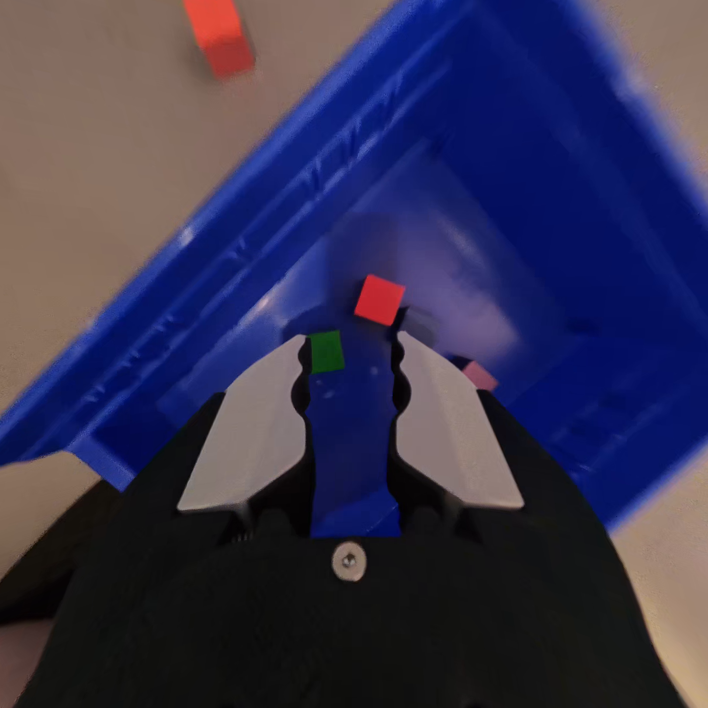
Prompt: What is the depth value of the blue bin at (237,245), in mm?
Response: 131

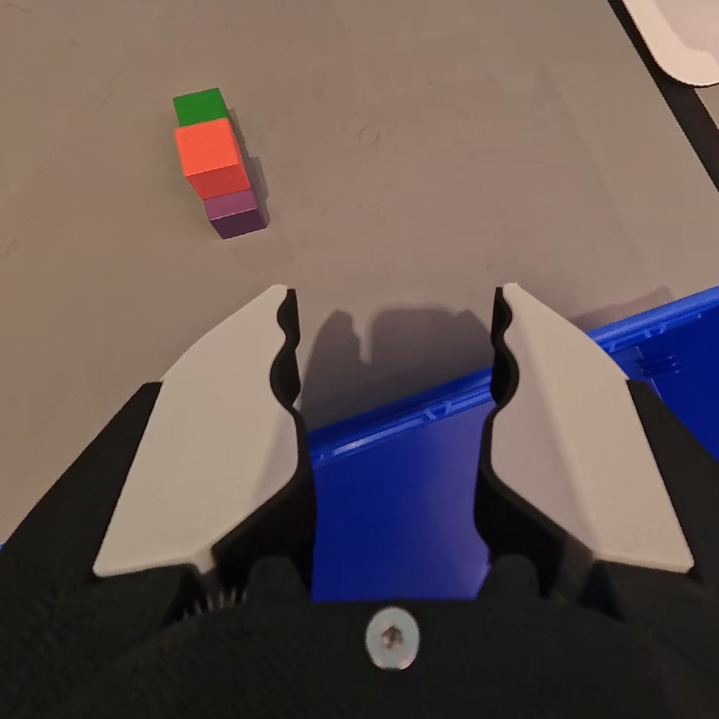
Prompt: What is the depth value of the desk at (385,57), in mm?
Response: 276

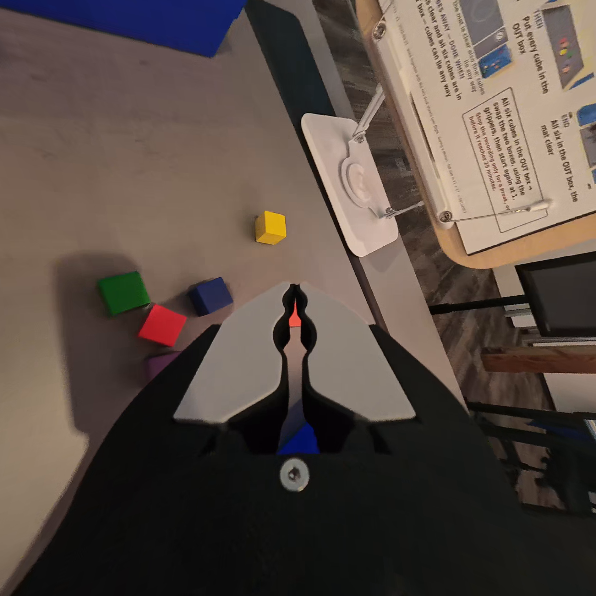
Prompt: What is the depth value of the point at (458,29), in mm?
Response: 233

